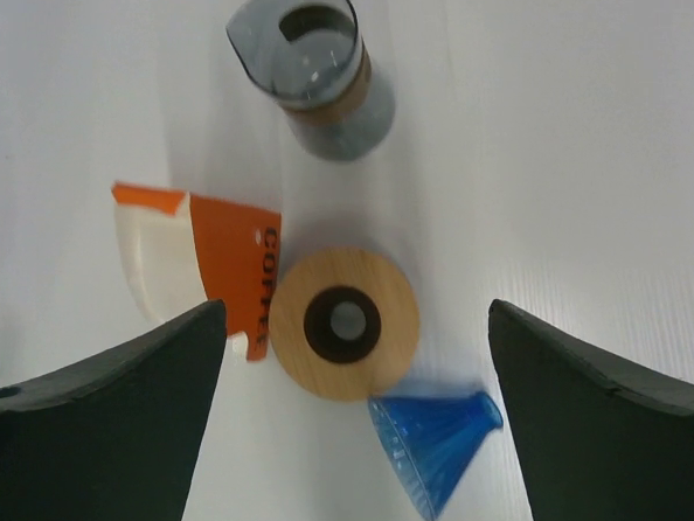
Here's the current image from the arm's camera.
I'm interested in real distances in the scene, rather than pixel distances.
Going straight from point (x=153, y=394) to point (x=340, y=456) covers 31 centimeters.
Going straight from point (x=598, y=289) to point (x=304, y=278) covers 22 centimeters.
Going straight from point (x=352, y=122) to point (x=620, y=175) covers 21 centimeters.
For point (x=304, y=278) versus point (x=80, y=287), the deeper object is point (x=80, y=287).
The distance from the camera to point (x=620, y=175) is 34 centimeters.
In this image, the depth of point (x=153, y=394) is roughly 10 centimeters.
In this image, the depth of point (x=352, y=122) is roughly 32 centimeters.
